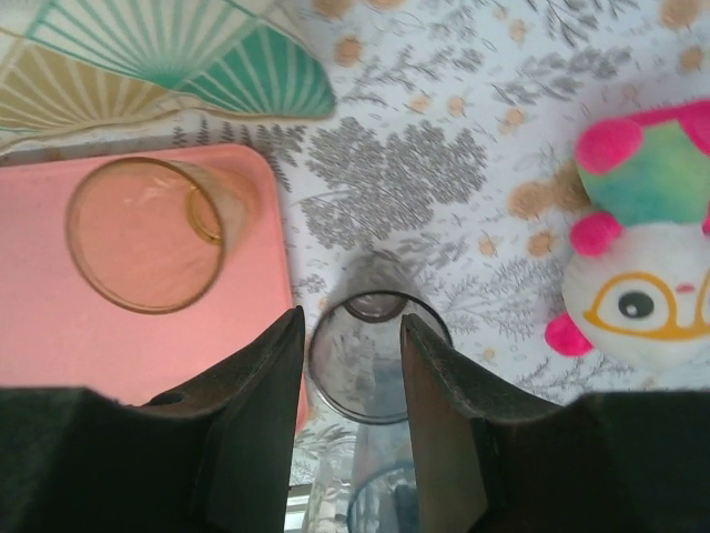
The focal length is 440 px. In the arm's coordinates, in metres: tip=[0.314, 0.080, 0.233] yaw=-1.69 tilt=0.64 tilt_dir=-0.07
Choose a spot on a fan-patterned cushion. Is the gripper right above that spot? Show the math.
Fan-patterned cushion: pixel (166, 56)
Spot straight below the gripper: (364, 226)
Gap right in the image ≈ -0.107 m
Gap up in the image ≈ 0.110 m
Image right, in the arm's axes = (cos(yaw), sin(yaw)) = (cos(-1.69), sin(-1.69)) = (-0.119, -0.993)
Image up, in the arm's axes = (-sin(yaw), cos(yaw)) = (0.993, -0.119)
Move = gap right × image right + gap up × image up = -0.107 × (-0.119, -0.993) + 0.110 × (0.993, -0.119) = (0.122, 0.093) m
Target = tip + move = (0.314, 0.080) + (0.122, 0.093) = (0.436, 0.173) m
Distance to move = √(0.122² + 0.093²) = 0.153 m
Lined up (within 0.02 m)? 0.153 ≥ 0.02, so no
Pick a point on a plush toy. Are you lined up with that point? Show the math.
Plush toy: pixel (638, 267)
Spot straight below the gripper: (364, 226)
Gap right in the image ≈ 0.191 m
Gap up in the image ≈ -0.015 m
Image right, in the arm's axes = (cos(yaw), sin(yaw)) = (cos(-1.69), sin(-1.69)) = (-0.119, -0.993)
Image up, in the arm's axes = (-sin(yaw), cos(yaw)) = (0.993, -0.119)
Move = gap right × image right + gap up × image up = 0.191 × (-0.119, -0.993) + (-0.015) × (0.993, -0.119) = (-0.038, -0.188) m
Target = tip + move = (0.314, 0.080) + (-0.038, -0.188) = (0.276, -0.108) m
Distance to move = √((-0.038)² + (-0.188)²) = 0.192 m
Lined up (within 0.02 m)? 0.192 ≥ 0.02, so no
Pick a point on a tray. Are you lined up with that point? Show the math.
Tray: pixel (67, 333)
Spot straight below the gripper: (364, 226)
Gap right in the image ≈ -0.267 m
Gap up in the image ≈ -0.098 m
Image right, in the arm's axes = (cos(yaw), sin(yaw)) = (cos(-1.69), sin(-1.69)) = (-0.119, -0.993)
Image up, in the arm's axes = (-sin(yaw), cos(yaw)) = (0.993, -0.119)
Move = gap right × image right + gap up × image up = -0.267 × (-0.119, -0.993) + (-0.098) × (0.993, -0.119) = (-0.066, 0.277) m
Target = tip + move = (0.314, 0.080) + (-0.066, 0.277) = (0.248, 0.357) m
Distance to move = √((-0.066)² + 0.277²) = 0.285 m
Lined up (within 0.02 m)? 0.285 ≥ 0.02, so no
